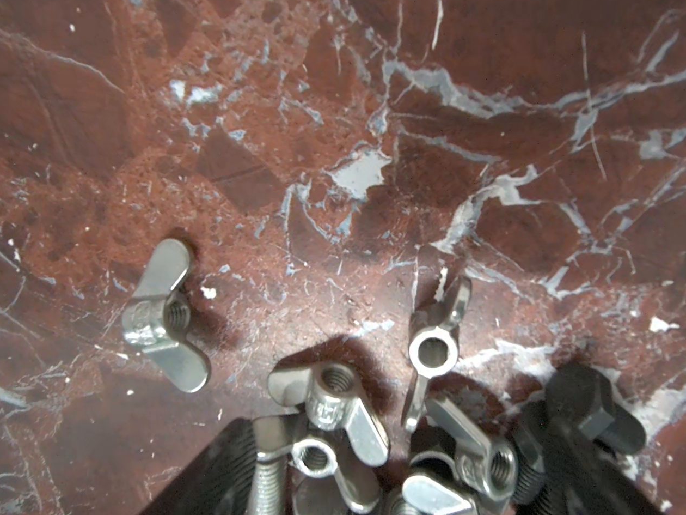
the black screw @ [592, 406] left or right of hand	right
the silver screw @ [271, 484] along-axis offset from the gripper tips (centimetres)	2.8
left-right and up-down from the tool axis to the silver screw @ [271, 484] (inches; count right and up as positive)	[-2.0, -2.7]
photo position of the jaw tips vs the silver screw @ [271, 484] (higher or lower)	higher
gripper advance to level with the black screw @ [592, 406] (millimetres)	21
